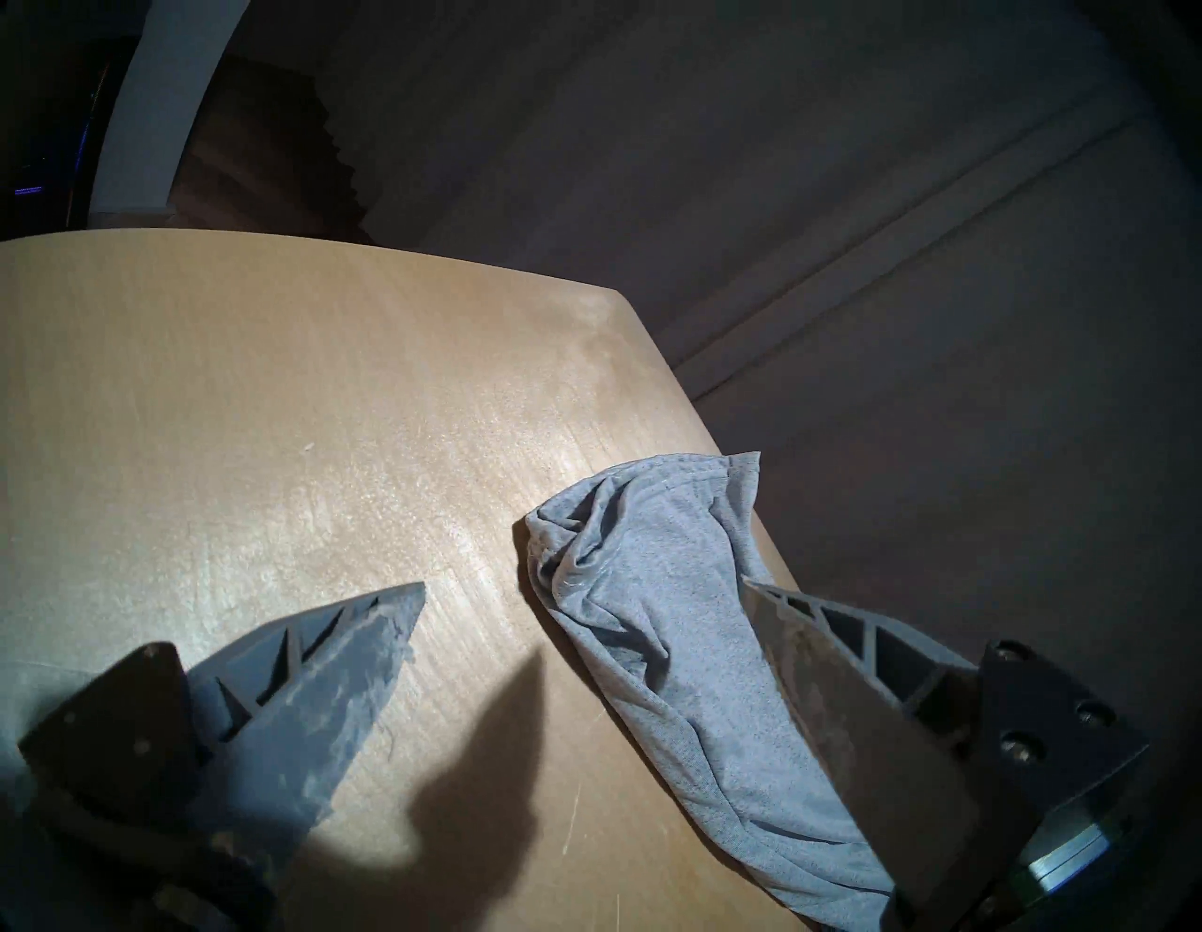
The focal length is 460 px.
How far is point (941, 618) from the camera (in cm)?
81.0
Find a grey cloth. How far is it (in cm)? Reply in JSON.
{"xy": [640, 555], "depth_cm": 24.8}
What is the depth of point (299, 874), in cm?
8.6
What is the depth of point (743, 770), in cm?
19.7
